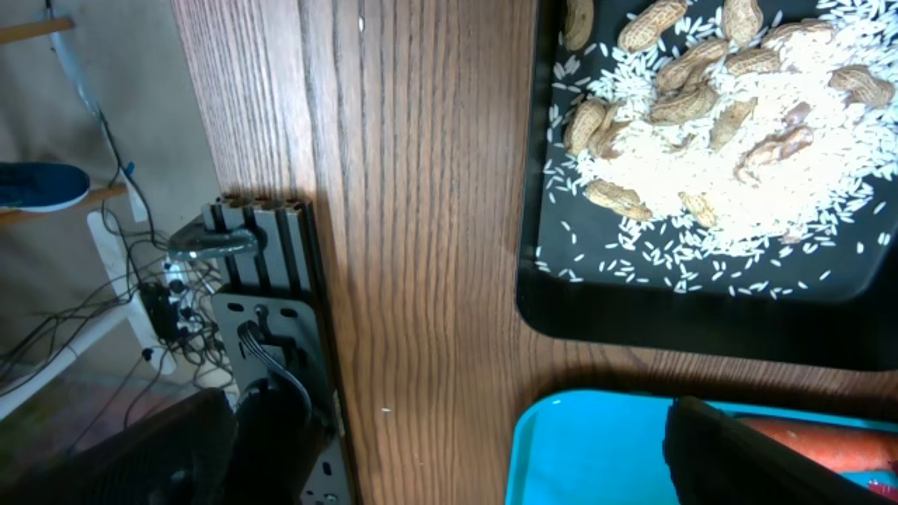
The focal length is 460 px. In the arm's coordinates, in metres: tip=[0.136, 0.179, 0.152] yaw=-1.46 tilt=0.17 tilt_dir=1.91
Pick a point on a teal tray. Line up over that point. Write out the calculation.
Teal tray: pixel (587, 458)
Spot straight below the gripper: (499, 173)
Offset right in the image: about 0.075 m
Offset up in the image: about -0.204 m
Image right, in the arm's axes = (cos(yaw), sin(yaw)) = (cos(-1.46), sin(-1.46)) = (0.111, -0.994)
Image up, in the arm's axes = (-sin(yaw), cos(yaw)) = (0.994, 0.111)
Move = offset right * image right + offset up * image up = 0.075 * (0.111, -0.994) + (-0.204) * (0.994, 0.111) = (-0.194, -0.097) m
Target = tip + move = (0.136, 0.179) + (-0.194, -0.097) = (-0.058, 0.082) m
Distance to move = sqrt((-0.194)^2 + (-0.097)^2) = 0.217 m
Lined up already (within 0.02 m)? 0.217 >= 0.02, so no
